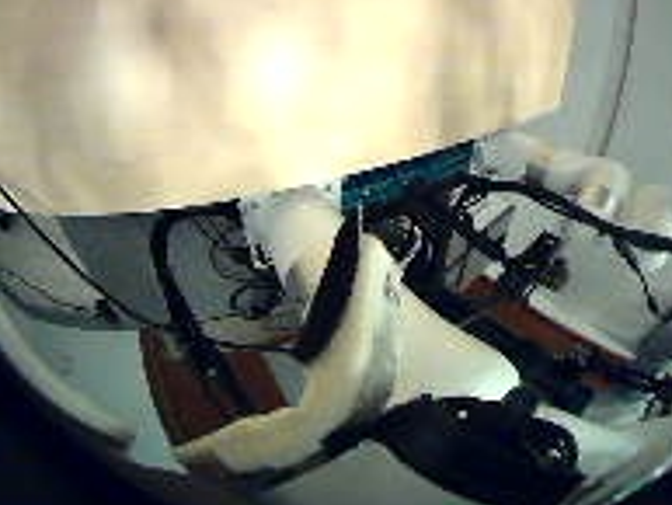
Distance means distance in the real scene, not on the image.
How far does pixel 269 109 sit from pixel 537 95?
2.054 ft

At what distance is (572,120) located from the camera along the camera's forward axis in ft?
2.665

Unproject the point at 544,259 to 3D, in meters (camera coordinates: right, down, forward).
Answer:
(0.263, 0.044, 0.315)

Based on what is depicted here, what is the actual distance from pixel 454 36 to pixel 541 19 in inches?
12.55

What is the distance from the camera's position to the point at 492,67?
1.020 feet

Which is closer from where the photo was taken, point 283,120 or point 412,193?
point 283,120

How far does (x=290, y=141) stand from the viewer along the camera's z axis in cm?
25.6

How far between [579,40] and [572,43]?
0.122ft

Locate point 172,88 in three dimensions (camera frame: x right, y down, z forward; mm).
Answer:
(-142, -109, 177)

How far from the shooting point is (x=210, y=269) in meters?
0.568

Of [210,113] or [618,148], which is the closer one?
[210,113]

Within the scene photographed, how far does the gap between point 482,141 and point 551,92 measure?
31.5cm

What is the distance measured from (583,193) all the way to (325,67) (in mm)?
472

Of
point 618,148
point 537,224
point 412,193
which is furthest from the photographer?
point 537,224

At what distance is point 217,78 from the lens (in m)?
0.184

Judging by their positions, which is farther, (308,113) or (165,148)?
(308,113)

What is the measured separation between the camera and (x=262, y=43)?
0.570 feet

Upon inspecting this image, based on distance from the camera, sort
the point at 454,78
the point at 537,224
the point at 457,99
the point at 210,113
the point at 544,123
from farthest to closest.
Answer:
1. the point at 537,224
2. the point at 544,123
3. the point at 457,99
4. the point at 454,78
5. the point at 210,113

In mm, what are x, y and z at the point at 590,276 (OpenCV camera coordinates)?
(1379, 383, 1263)

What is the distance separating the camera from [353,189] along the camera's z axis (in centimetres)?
40.9

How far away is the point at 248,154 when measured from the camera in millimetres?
249

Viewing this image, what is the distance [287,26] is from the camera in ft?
0.552

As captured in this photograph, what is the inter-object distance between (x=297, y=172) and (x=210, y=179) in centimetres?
9.1
